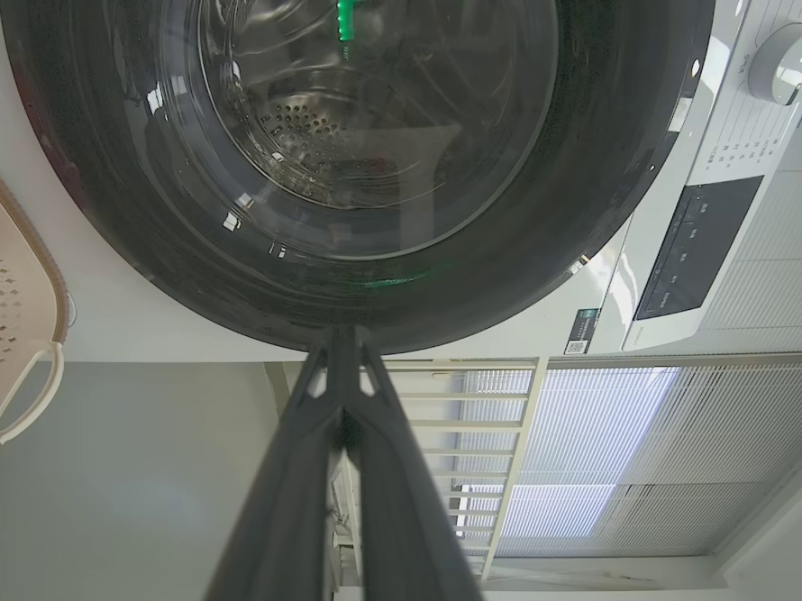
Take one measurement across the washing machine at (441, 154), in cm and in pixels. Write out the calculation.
Actual size ≈ 67.3 cm
Opposite edges: (45, 154), (780, 154)
Size in the image = 780 − 45 = 735 px
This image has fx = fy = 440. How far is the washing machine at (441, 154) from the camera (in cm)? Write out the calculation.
Distance from the camera = focal length × actual size / size in the image = 440 × 67.3 / 735 = 40.3 cm
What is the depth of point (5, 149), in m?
0.389
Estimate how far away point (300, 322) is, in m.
0.440
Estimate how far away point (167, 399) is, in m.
0.996
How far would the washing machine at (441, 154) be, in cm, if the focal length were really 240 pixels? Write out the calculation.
Distance from the camera = focal length × actual size / size in the image = 240 × 67.3 / 735 = 22.0 cm
